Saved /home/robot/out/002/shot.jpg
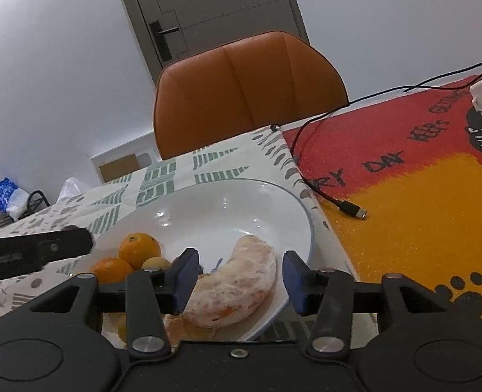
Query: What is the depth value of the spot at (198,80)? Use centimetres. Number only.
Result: 71.8
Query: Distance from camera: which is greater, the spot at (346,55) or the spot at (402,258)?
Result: spot at (346,55)
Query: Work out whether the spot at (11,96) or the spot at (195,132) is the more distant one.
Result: spot at (11,96)
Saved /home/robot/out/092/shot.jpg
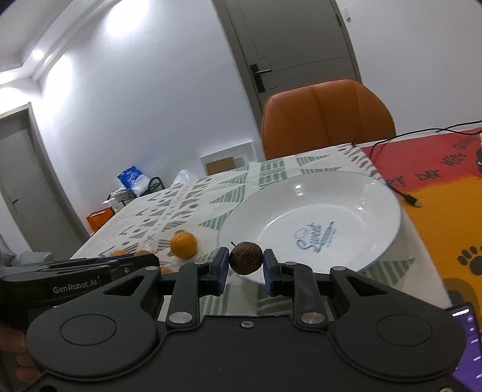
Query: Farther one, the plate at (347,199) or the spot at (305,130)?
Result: spot at (305,130)
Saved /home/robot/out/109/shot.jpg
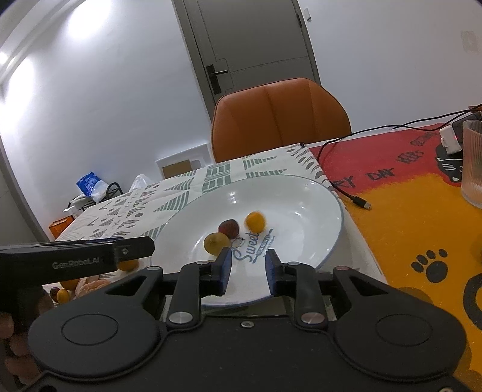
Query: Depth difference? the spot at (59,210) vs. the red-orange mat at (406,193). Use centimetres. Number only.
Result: 166.5
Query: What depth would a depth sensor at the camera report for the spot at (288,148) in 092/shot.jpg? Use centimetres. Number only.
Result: 71.7
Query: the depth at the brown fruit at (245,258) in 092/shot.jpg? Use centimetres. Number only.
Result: 12.8
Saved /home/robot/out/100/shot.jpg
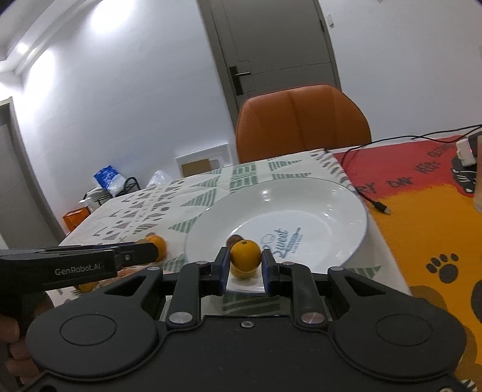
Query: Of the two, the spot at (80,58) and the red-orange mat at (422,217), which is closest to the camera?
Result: red-orange mat at (422,217)
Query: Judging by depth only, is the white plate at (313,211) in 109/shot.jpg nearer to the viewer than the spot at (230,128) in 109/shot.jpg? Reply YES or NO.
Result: YES.
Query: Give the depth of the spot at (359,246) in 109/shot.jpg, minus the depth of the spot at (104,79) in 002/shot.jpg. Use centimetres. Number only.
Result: -131.9
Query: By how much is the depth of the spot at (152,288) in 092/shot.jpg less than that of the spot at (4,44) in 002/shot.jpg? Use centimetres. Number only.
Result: 121.0
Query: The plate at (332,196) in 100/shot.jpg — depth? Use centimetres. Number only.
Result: 27.5
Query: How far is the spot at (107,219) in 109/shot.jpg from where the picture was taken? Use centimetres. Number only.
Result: 45.6
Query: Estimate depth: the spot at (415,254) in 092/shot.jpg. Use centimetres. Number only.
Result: 16.9
